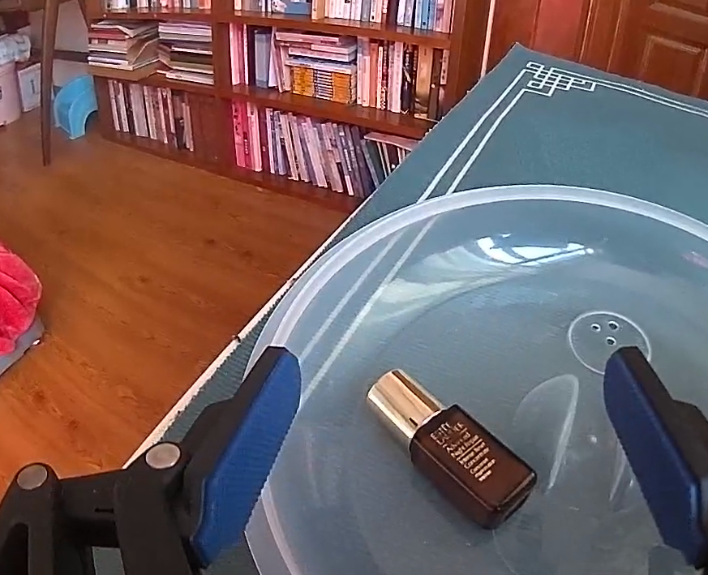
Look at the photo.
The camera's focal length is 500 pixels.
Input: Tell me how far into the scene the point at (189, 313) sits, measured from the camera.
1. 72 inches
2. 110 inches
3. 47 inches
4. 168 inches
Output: 3
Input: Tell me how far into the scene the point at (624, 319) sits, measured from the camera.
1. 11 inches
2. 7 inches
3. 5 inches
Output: 2
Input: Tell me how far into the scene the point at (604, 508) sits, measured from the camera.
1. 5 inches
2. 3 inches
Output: 1
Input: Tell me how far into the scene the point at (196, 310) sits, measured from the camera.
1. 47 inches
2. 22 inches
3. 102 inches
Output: 1
